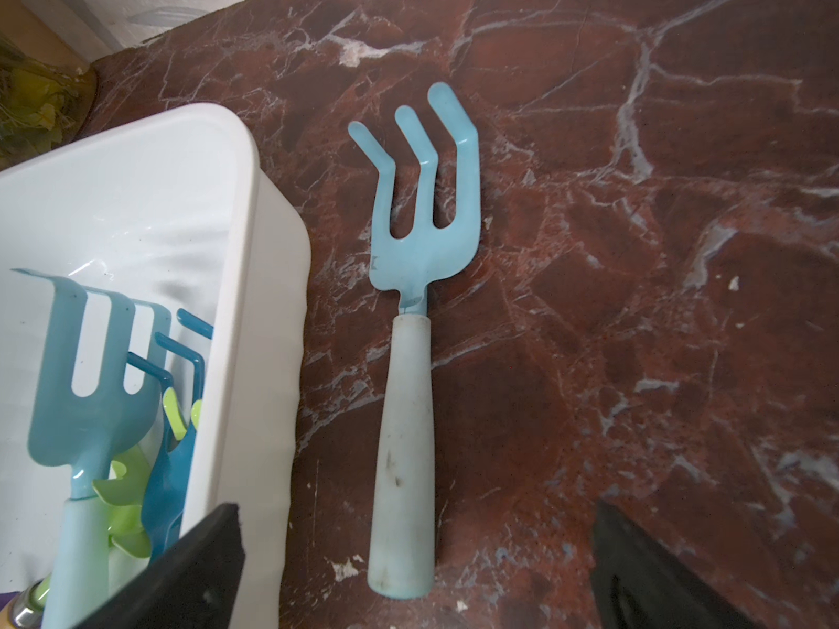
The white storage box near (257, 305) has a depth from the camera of 141mm.
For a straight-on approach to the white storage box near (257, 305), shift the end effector 63mm to the left and 29mm up.
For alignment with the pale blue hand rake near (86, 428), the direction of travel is left.
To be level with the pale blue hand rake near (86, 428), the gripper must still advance 68mm.
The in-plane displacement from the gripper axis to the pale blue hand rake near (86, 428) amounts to 161mm to the left and 35mm down.
